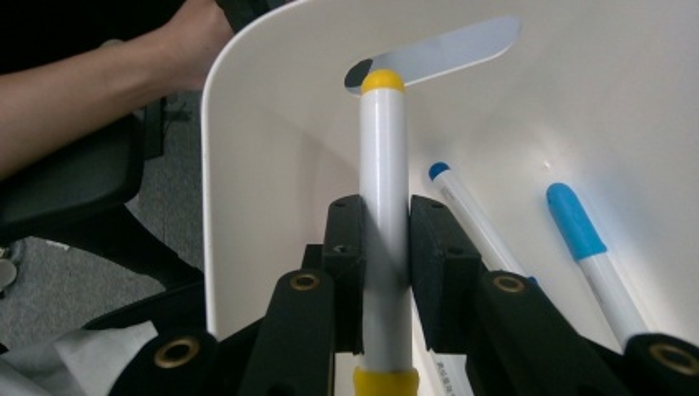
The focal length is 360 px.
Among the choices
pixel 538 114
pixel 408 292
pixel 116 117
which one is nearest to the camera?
pixel 408 292

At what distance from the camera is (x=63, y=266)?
3.573 ft

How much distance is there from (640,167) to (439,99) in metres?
0.10

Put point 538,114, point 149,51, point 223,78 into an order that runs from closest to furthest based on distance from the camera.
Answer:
point 223,78 < point 538,114 < point 149,51

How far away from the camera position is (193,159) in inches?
45.69

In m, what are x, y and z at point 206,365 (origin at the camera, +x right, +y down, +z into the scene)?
(-0.021, 0.025, 0.053)

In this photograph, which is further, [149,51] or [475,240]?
[149,51]

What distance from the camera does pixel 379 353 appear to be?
0.09m

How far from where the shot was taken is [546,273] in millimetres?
210

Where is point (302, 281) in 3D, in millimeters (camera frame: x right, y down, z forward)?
(-9, 17, 72)

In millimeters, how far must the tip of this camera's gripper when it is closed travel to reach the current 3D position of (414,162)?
138

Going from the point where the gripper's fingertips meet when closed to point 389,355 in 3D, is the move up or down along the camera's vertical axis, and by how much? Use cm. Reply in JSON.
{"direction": "down", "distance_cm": 3.4}

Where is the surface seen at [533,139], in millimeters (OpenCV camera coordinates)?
(118, -38, 229)

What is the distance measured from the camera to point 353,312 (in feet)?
0.26

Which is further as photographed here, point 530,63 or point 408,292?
point 530,63

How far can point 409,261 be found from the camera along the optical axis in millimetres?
103

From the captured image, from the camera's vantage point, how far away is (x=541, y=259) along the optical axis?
213 mm

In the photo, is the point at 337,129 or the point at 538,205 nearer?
the point at 337,129

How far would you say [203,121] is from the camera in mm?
117

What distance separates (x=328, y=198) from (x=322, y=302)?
157mm

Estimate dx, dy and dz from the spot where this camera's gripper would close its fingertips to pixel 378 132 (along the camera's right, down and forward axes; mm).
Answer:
(1, -28, 8)

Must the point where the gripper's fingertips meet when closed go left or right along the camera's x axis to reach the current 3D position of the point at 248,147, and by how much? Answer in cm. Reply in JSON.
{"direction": "left", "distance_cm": 4.9}

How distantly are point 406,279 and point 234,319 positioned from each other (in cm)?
5.0

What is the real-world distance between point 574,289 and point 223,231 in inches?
7.80

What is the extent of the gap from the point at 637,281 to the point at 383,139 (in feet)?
0.58

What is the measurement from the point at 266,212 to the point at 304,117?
5.9cm

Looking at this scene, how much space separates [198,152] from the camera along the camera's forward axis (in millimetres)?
1168
